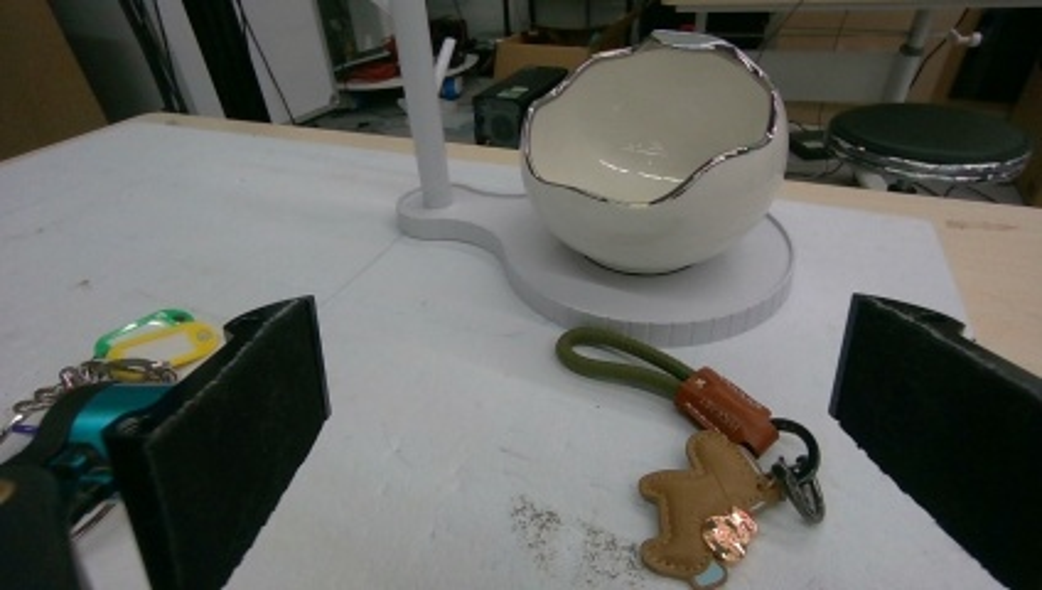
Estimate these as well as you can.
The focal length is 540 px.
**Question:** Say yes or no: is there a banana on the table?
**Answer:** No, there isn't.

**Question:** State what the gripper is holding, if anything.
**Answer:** The gripper is not holding anything.

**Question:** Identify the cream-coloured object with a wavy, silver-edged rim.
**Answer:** It is a ceramic bowl.

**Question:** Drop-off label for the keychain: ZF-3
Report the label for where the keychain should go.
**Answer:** ZF-3

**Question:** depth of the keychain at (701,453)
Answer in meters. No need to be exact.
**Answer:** 0.20 metres

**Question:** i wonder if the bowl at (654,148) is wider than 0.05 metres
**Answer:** yep

